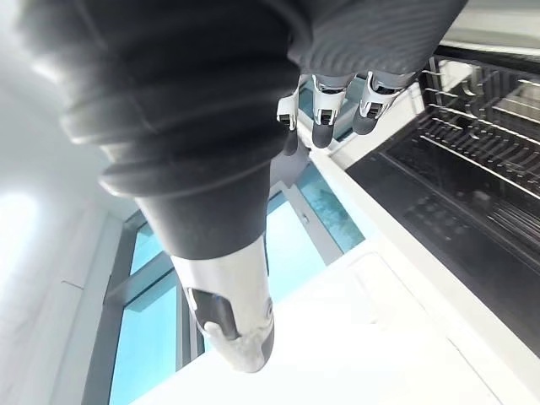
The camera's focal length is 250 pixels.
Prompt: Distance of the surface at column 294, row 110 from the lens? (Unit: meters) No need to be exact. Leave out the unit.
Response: 0.16

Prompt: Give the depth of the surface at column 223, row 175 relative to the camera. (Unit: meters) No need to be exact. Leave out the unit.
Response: 0.06

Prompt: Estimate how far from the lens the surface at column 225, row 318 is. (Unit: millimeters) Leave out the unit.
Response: 75

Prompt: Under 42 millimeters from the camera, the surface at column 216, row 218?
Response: no

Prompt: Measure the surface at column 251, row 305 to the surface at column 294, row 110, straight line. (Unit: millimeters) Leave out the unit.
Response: 130

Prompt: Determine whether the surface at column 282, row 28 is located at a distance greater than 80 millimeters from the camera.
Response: no

